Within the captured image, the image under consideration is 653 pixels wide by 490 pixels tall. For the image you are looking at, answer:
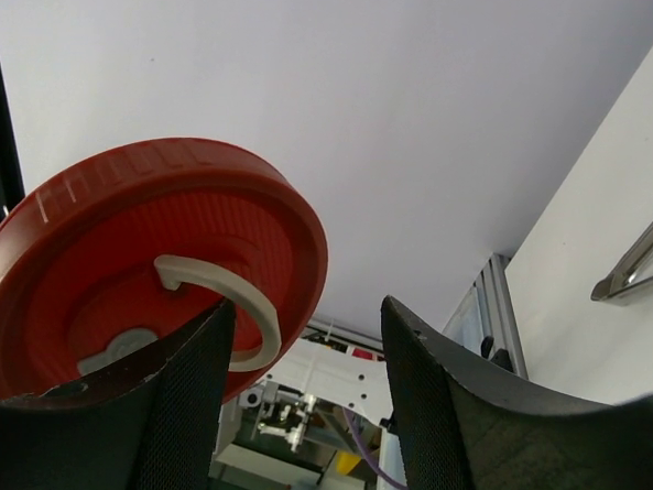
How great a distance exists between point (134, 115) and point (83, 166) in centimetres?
70.6

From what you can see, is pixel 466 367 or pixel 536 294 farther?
pixel 536 294

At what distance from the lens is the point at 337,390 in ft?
1.661

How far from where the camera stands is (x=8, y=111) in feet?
2.546

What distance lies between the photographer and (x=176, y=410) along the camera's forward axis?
0.270 ft

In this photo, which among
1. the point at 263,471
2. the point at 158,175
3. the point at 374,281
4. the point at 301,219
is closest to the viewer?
the point at 158,175

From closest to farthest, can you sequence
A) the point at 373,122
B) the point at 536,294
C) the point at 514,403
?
the point at 514,403 → the point at 536,294 → the point at 373,122

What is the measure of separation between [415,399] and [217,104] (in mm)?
678

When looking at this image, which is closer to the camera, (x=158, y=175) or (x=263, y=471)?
(x=158, y=175)

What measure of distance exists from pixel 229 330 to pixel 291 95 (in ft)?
1.939

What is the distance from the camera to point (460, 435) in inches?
2.75

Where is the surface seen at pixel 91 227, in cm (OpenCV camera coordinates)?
(-6.0, -0.4, 10.8)

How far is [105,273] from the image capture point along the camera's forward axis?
121 millimetres

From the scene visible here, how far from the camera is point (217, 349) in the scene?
116 mm

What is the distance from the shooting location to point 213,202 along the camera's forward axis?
126mm

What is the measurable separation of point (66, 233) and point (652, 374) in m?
0.419

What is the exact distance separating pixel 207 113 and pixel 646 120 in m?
0.595

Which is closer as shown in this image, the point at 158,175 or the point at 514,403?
the point at 514,403

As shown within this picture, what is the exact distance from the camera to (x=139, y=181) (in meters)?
0.105

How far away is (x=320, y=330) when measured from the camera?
92.7cm

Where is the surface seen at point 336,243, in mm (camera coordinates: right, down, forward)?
(18, -2, 809)

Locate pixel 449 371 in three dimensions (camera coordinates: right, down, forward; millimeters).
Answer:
(24, 24, 84)

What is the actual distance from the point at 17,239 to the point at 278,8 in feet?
1.938
